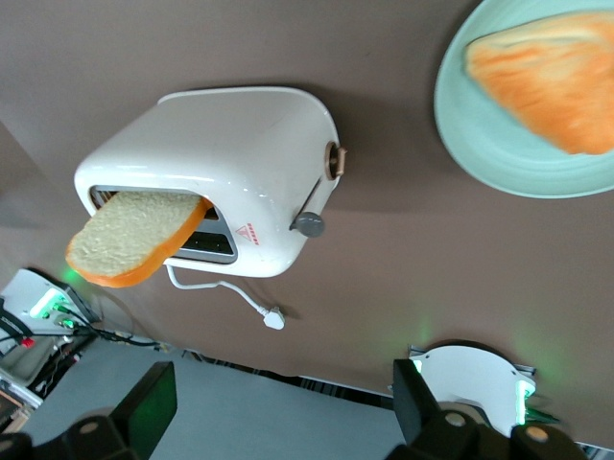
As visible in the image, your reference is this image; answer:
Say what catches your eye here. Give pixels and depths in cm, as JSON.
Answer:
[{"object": "cream-white toaster", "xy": [230, 145], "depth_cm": 29.6}, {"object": "pale green plate", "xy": [469, 125], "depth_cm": 34.1}, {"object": "bread slice", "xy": [133, 236], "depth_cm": 30.0}, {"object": "toaster button", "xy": [310, 223], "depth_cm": 29.6}]

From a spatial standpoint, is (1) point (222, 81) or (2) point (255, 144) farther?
(1) point (222, 81)

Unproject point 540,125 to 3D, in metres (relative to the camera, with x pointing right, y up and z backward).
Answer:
(0.182, 0.084, -0.292)

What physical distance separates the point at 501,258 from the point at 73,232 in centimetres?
77.5

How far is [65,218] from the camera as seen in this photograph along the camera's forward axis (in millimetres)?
718

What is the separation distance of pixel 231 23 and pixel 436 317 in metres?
0.466

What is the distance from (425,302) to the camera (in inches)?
21.09

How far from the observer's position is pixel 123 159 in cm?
31.6

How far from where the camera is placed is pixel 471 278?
0.476 meters

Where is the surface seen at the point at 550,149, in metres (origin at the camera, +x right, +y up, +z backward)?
(0.217, 0.073, -0.333)

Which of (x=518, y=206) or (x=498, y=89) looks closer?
(x=498, y=89)

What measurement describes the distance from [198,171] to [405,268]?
12.70 inches

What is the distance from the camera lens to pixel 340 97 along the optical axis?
14.72 inches

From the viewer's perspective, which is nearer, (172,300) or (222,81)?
(222,81)

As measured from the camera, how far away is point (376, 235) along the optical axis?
48.1cm

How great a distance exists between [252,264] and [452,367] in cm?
38.5

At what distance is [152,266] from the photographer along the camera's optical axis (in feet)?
0.932

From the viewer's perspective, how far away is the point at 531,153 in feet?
1.115
